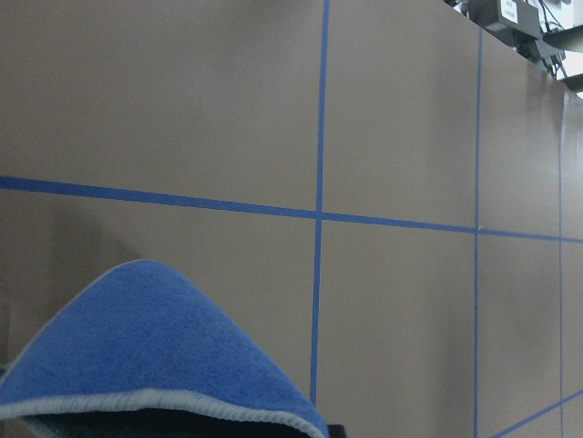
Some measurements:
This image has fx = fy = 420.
(1) depth of the spot at [33, 186]
Solution: 0.350 metres
(2) How far is it from the spot at [412, 162] over to the spot at [33, 186]?
Solution: 0.521 metres
(3) depth of the spot at [525, 395]
Solution: 0.889 metres
(4) please estimate depth for the spot at [422, 122]
Solution: 0.693 metres
(5) Please tell me the depth of the spot at [513, 349] as seen from the camera.
Solution: 0.865 metres
(6) The spot at [412, 162] vs the spot at [222, 205]: how much deeper into the scene is the first?
Solution: 0.212 metres
(7) Could you estimate how far the spot at [130, 184] is from the camera?
Solution: 0.400 metres
